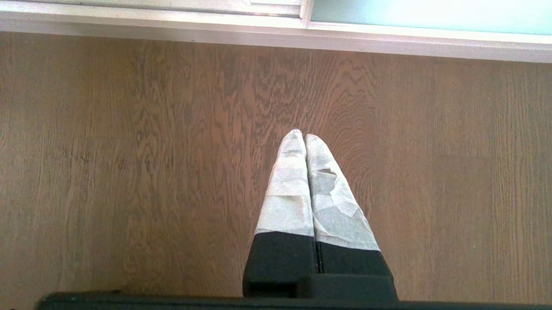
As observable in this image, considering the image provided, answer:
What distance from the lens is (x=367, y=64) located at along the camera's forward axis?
1.940ft

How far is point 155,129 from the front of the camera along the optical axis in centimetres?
58.1

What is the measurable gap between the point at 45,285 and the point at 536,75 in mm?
1130

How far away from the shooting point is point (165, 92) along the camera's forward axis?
0.584 meters

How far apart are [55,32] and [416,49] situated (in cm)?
75.6

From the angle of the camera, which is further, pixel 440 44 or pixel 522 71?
pixel 522 71

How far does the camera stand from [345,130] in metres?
0.587

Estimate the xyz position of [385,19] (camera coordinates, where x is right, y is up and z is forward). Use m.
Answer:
(0.191, 0.241, 0.484)

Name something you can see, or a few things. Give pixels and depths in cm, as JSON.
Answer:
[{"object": "floor", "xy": [130, 150], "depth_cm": 57.9}]

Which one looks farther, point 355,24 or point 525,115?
point 525,115

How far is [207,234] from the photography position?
57.6cm

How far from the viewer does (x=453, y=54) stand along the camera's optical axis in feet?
1.908

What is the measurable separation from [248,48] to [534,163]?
0.662 metres

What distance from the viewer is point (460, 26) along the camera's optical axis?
0.492m

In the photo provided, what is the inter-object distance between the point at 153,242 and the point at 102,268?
0.383 ft

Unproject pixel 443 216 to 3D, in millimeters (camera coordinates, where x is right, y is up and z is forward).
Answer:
(354, -129, 586)

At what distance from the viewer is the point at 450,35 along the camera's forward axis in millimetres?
514

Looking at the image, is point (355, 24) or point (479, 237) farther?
point (479, 237)
